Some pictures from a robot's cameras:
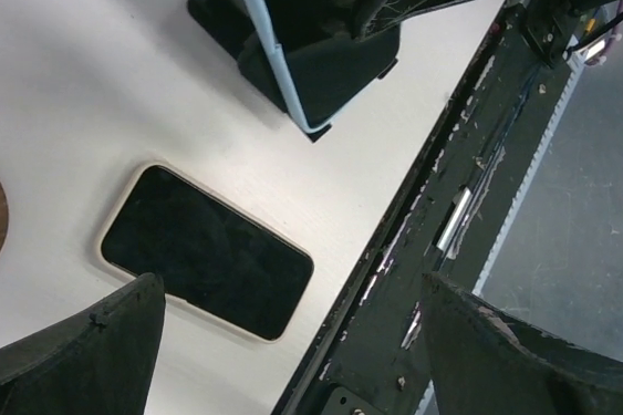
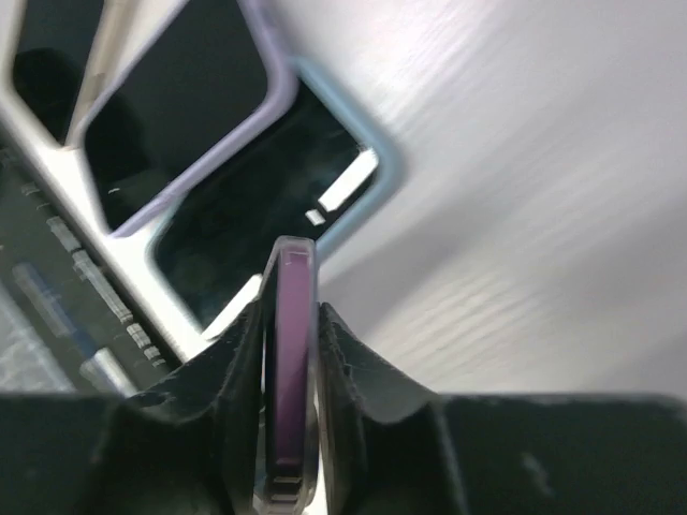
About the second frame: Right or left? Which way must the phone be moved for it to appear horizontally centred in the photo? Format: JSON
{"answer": "right"}
